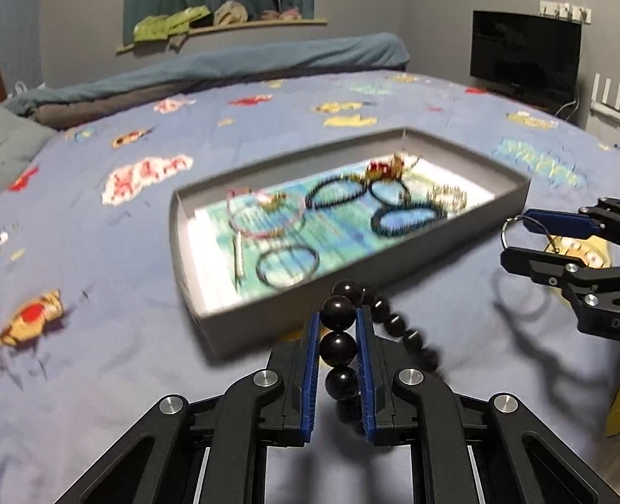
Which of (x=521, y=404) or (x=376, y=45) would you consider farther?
(x=376, y=45)

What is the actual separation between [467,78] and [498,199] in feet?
6.619

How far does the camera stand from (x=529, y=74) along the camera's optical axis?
3.565 ft

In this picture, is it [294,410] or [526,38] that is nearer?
[294,410]

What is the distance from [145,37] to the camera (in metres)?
1.549

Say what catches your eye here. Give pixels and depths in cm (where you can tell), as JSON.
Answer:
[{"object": "pink bangle", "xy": [263, 217]}, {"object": "rolled quilt", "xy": [238, 60], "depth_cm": 104.9}, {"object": "black bead bracelet", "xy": [338, 345]}, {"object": "blue cartoon-print bedspread", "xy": [87, 262], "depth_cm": 25.8}, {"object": "shallow grey box", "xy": [465, 231], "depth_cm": 20.9}, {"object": "dark screen", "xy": [525, 53], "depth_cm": 104.5}]

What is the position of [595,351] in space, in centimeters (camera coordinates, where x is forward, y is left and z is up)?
(14.0, -19.8, -7.3)

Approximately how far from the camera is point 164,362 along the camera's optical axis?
16.5 centimetres

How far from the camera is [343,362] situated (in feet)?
0.369

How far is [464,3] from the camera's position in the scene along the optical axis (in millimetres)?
1385

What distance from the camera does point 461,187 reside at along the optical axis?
0.292 metres

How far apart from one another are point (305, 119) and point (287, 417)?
569 mm

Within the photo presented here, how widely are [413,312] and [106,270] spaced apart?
26.5 centimetres

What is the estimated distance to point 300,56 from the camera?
1093 mm

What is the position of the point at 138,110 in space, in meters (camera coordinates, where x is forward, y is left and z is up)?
(0.851, 0.590, 0.463)

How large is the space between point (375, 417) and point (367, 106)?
67.6cm

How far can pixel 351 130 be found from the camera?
1.572 ft

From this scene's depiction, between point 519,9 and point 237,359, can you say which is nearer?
point 237,359
